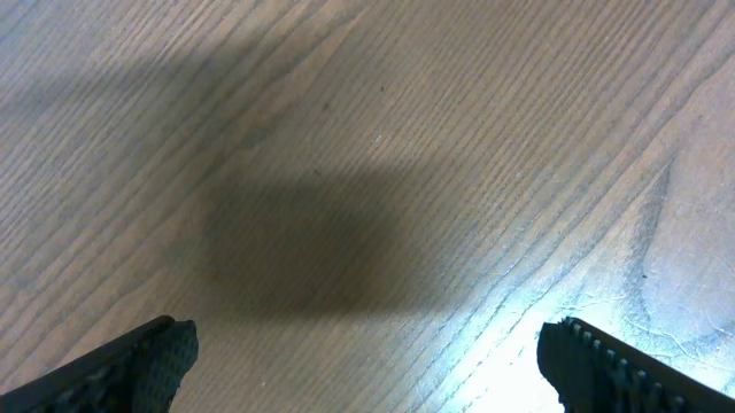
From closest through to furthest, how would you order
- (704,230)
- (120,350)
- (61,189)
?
(120,350) < (704,230) < (61,189)

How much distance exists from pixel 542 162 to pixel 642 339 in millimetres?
97

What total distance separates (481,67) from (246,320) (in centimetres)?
18.9

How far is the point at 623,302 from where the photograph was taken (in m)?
0.180

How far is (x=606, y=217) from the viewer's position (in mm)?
186

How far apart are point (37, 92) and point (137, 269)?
139 mm

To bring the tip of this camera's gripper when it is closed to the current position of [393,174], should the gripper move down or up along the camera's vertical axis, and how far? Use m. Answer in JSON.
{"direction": "up", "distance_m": 0.051}

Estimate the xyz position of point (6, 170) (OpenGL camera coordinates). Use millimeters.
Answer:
(-232, 23, -235)

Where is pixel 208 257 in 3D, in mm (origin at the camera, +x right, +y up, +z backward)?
(-92, -28, -210)

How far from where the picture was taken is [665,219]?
182mm

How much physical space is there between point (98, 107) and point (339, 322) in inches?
7.93

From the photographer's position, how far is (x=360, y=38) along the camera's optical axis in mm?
215

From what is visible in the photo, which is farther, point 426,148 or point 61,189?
point 61,189

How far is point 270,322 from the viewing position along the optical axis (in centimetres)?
20.1

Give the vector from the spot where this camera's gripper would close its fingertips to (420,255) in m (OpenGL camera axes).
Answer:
(0.027, 0.009, -0.100)

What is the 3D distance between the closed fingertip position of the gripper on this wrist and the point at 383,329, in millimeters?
103

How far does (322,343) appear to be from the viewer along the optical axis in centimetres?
19.6

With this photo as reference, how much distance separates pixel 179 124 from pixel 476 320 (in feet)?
0.664

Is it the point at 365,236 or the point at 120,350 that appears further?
the point at 365,236

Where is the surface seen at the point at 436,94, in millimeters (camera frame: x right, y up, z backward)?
(37, 62, -205)

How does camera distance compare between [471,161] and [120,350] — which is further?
[471,161]

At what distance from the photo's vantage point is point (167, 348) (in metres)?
0.084

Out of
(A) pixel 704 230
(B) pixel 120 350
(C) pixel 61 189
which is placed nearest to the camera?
(B) pixel 120 350

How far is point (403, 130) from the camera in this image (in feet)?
0.671

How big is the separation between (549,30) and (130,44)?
25.2 centimetres

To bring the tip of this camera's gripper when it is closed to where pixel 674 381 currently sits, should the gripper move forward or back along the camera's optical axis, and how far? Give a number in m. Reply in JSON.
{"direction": "back", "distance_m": 0.032}

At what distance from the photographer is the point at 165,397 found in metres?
0.084
